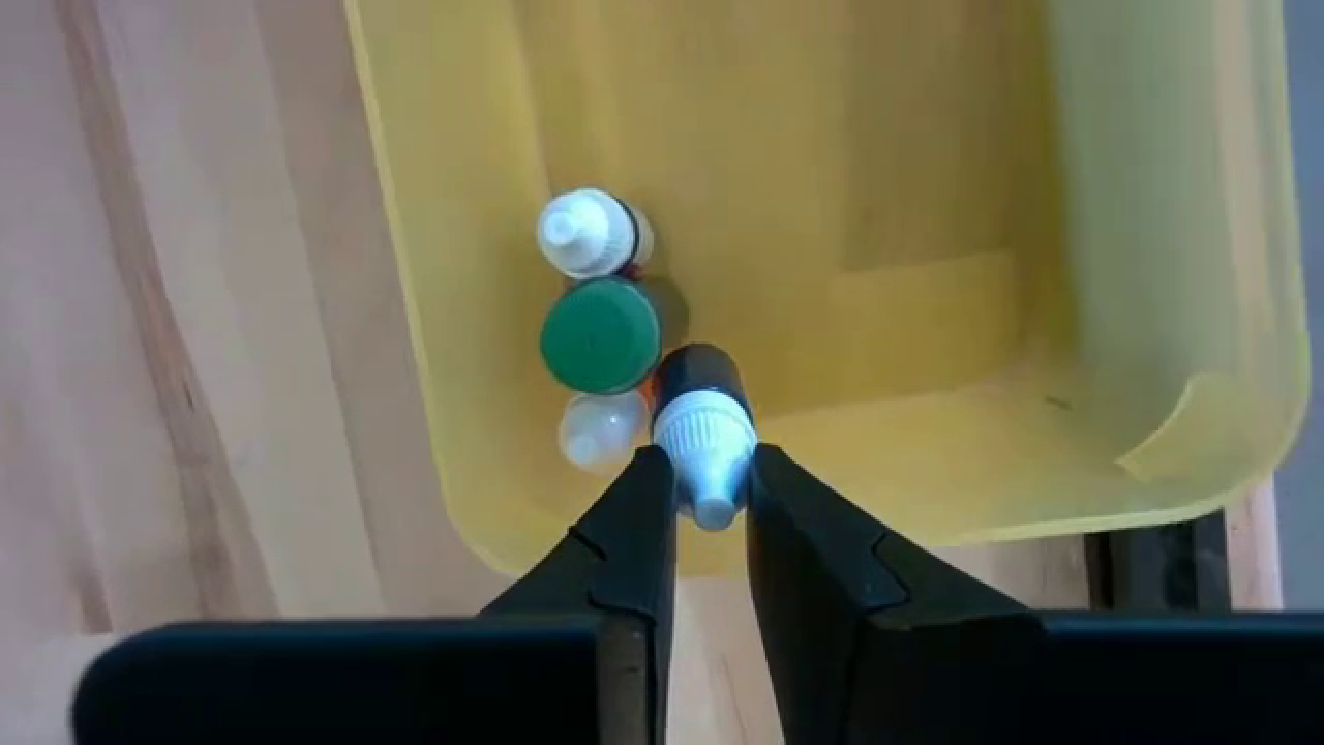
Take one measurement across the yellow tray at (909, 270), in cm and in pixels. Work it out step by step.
Physical size: about 13.4 cm
Edges: (406, 288), (1298, 233)
Size in pixels = sqrt((1298 - 406)^2 + (288 - 233)^2) = 894 px
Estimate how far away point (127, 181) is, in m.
0.182
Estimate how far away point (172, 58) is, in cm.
17.6
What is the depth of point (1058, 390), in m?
0.148
